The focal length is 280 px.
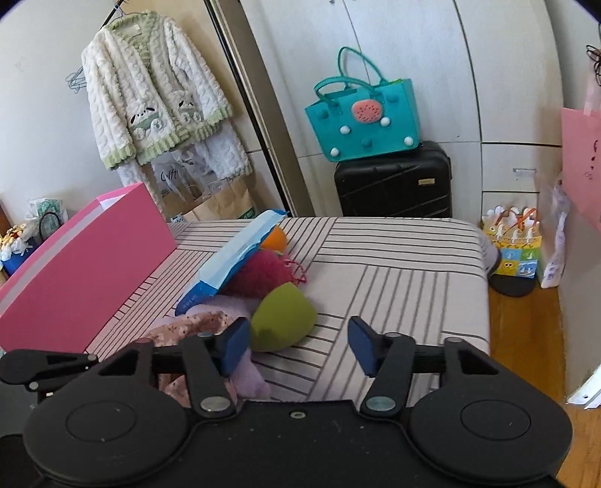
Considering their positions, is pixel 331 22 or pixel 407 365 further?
pixel 331 22

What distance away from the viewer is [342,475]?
3.7cm

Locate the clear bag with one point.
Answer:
(176, 180)

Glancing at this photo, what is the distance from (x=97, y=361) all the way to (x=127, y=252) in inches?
7.68

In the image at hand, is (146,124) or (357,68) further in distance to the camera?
(146,124)

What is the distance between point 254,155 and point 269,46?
54.8cm

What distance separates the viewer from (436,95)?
0.69m

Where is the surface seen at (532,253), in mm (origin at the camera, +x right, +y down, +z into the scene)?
(835, -28, 736)

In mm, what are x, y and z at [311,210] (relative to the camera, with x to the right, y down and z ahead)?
(64, -222, 1218)

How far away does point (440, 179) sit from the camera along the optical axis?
675 mm

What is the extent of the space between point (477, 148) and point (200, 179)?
1359mm

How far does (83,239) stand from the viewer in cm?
25.3

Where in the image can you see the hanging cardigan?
(150,89)

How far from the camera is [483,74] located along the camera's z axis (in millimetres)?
570

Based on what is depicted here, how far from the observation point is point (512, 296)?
81.1 cm

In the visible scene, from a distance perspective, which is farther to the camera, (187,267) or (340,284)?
(187,267)

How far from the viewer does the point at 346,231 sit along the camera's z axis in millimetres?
285

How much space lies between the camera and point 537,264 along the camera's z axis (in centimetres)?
75.5

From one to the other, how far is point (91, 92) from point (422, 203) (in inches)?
46.07
